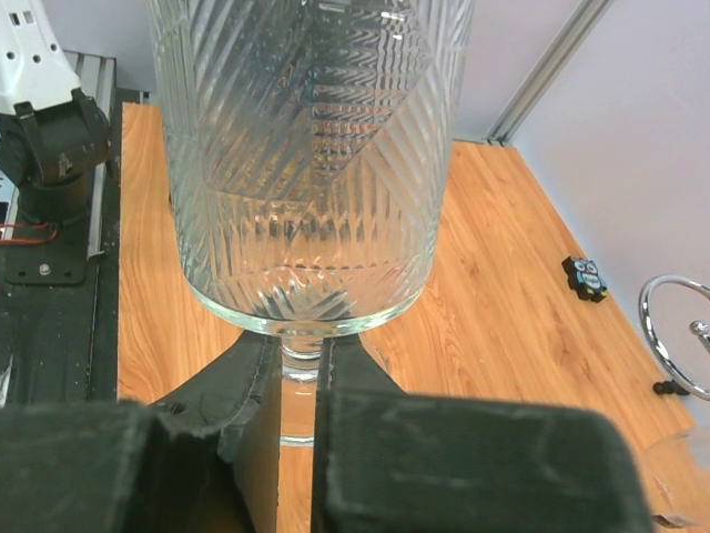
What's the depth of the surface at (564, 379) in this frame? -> I'd say 24.6 in.
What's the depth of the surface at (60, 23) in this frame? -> I'd say 24.5 in.
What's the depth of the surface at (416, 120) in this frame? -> I'd say 3.5 in.
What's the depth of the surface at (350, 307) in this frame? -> I'd say 4.1 in.
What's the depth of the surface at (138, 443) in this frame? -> I'd say 1.6 in.
